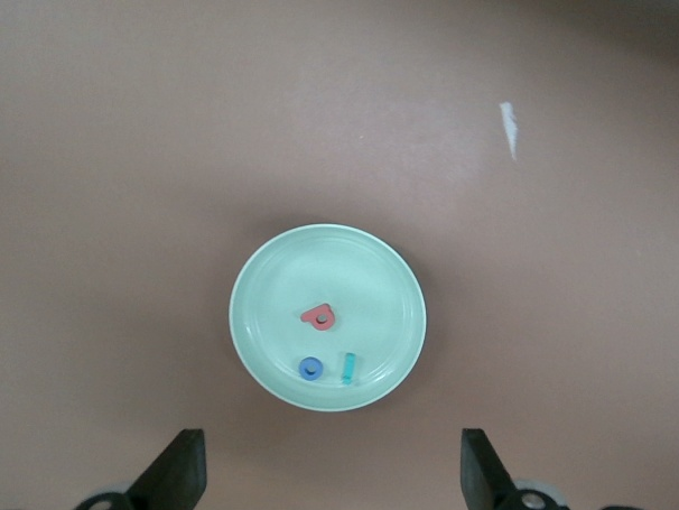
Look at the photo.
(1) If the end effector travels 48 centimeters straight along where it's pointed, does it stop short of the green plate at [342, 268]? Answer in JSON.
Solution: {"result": false}
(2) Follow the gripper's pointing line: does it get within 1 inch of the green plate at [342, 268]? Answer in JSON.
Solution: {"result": false}
